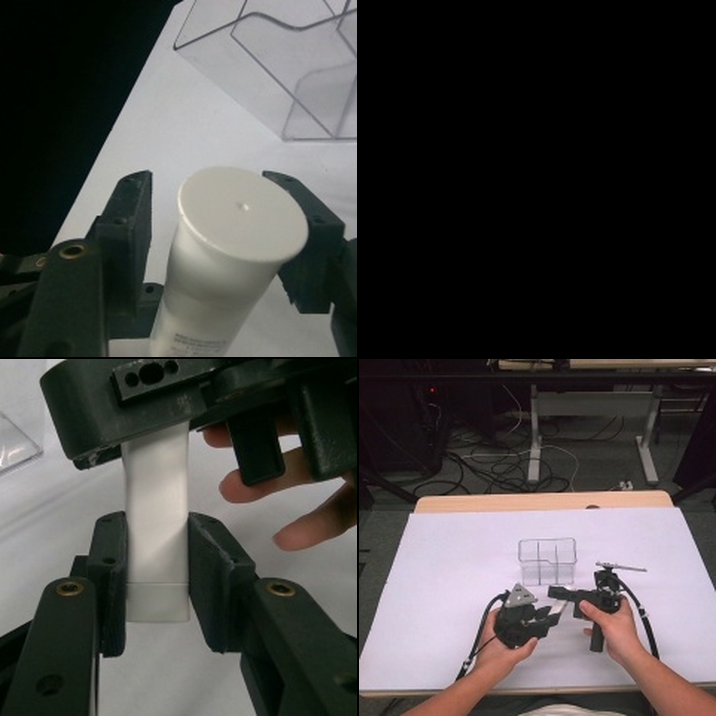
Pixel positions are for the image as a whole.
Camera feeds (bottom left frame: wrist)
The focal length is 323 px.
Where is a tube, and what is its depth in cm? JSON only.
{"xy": [158, 541], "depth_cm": 10.3}
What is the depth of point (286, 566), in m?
0.224
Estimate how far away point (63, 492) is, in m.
0.216
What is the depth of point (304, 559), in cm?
23.2
